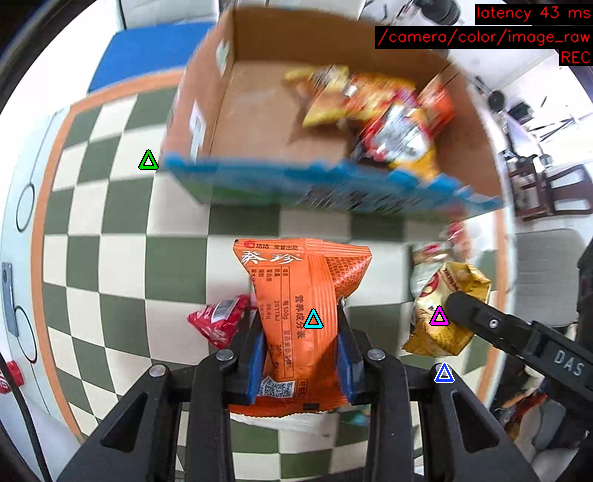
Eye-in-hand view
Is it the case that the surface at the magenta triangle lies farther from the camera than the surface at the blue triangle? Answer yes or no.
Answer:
yes
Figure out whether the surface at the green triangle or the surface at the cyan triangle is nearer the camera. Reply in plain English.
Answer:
Looking at the surface at the cyan triangle and the surface at the green triangle, what sits nearer the lens is the surface at the cyan triangle.
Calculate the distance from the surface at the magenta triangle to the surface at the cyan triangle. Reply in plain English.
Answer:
The Euclidean distance from the surface at the magenta triangle to the surface at the cyan triangle measures 14.4 centimeters.
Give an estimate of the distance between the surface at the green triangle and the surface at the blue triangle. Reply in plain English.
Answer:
The vector from the surface at the green triangle to the surface at the blue triangle has a length of 33.9 centimeters.
